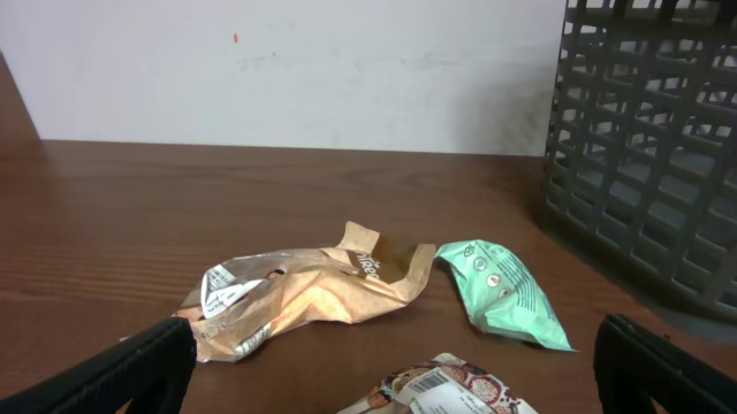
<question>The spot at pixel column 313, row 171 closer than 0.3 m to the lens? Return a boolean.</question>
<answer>false</answer>
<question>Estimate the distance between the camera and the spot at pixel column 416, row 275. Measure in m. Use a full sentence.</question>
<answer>The camera is separated from the spot at pixel column 416, row 275 by 0.29 m.</answer>
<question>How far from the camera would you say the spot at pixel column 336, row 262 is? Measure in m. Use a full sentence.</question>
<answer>The photo places the spot at pixel column 336, row 262 at a depth of 0.29 m.</answer>
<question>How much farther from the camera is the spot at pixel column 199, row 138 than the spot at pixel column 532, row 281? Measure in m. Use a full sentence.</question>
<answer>Along the depth axis, the spot at pixel column 199, row 138 lies beyond the spot at pixel column 532, row 281 by 0.31 m.</answer>
